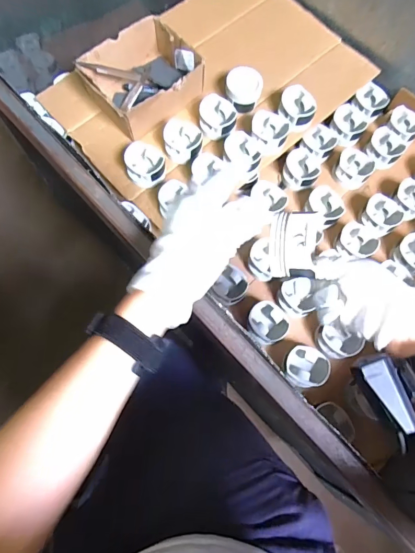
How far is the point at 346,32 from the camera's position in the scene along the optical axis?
2.836 ft

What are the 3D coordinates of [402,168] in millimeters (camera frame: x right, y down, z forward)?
(429, -239, 824)

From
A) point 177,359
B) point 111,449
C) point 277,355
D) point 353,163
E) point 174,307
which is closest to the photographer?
point 174,307

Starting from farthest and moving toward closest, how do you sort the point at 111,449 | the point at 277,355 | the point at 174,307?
the point at 277,355 → the point at 111,449 → the point at 174,307

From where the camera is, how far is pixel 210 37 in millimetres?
856

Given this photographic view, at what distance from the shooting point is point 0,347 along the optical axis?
1.080m

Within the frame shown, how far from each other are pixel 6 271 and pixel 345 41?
110.3cm

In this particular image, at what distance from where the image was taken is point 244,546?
1.227 feet

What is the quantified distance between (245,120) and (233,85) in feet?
0.239

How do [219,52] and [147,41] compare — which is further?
[219,52]

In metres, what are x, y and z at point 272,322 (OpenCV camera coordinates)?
(0.122, 0.086, 0.704)

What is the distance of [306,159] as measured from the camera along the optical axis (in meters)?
0.808

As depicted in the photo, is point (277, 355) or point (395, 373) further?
point (277, 355)

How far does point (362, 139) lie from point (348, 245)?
0.873 ft

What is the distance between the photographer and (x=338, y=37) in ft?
2.890

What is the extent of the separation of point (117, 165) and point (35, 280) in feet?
1.835

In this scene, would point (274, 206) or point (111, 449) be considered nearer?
point (111, 449)

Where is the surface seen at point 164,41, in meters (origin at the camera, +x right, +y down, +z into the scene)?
(-0.092, -0.502, 0.798)

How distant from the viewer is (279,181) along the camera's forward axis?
2.696ft

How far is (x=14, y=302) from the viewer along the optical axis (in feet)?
3.658

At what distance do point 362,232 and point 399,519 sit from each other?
557mm

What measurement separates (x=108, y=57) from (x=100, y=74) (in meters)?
0.037

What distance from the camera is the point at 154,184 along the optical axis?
0.731 meters
